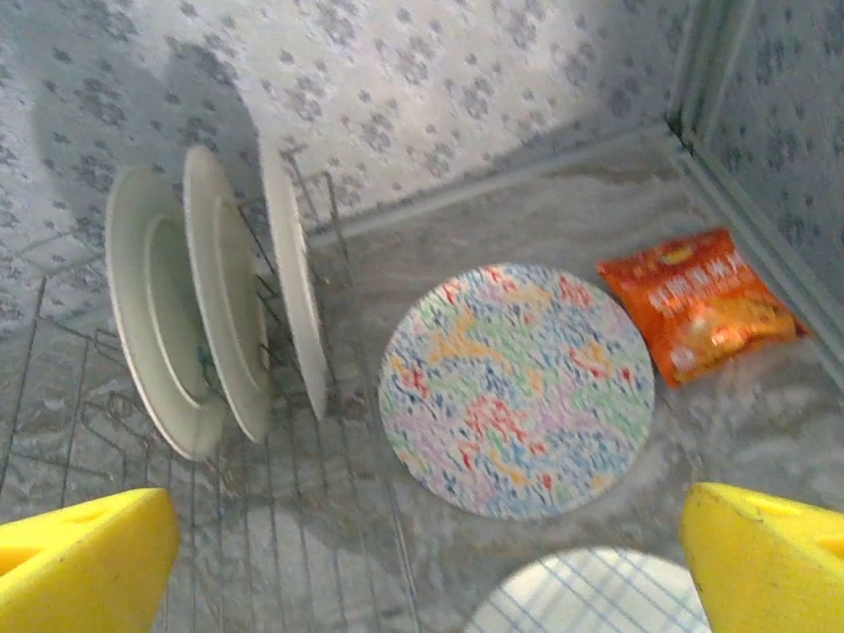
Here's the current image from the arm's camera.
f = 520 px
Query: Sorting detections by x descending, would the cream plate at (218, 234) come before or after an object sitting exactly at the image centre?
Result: after
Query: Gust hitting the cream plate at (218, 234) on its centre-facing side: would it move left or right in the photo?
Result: left
